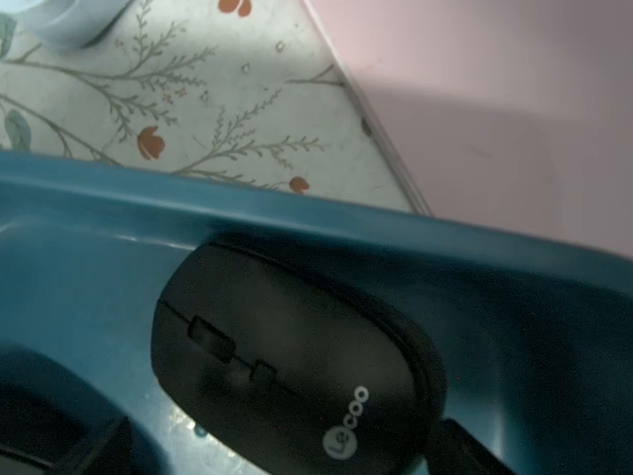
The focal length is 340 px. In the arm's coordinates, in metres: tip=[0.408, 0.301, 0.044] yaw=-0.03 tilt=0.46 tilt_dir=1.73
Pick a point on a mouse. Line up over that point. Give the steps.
Mouse: at (295, 367)
Where the gripper would land: (285, 429)
Offset right in the picture ≈ 0.003 m
Offset up in the picture ≈ 0.017 m
Picture right, in the arm's axes = (cos(yaw), sin(yaw)) = (cos(-0.03), sin(-0.03)) = (1.000, -0.030)
Picture up, in the arm's axes = (-sin(yaw), cos(yaw)) = (0.030, 1.000)
Move = offset right · picture right + offset up · picture up = 0.003 · (1.000, -0.030) + 0.017 · (0.030, 1.000) = (0.004, 0.017) m
New position = tip + move = (0.408, 0.301) + (0.004, 0.017) = (0.412, 0.318) m
Length of the move = √(0.004² + 0.017²) = 0.017 m
Lined up already (within 0.02 m)? 0.017 < 0.02, so yes
